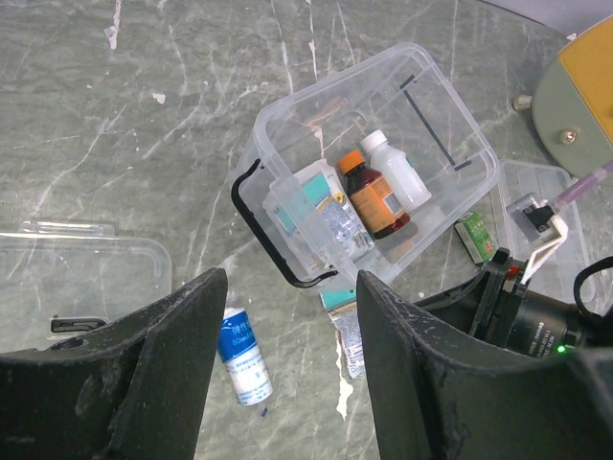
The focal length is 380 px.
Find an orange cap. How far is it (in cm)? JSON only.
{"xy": [354, 158], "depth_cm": 41.2}
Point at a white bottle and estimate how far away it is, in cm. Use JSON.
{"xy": [388, 160], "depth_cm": 42.6}
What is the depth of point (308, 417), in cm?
36.3
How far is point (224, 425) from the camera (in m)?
0.33
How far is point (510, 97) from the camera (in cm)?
61.0
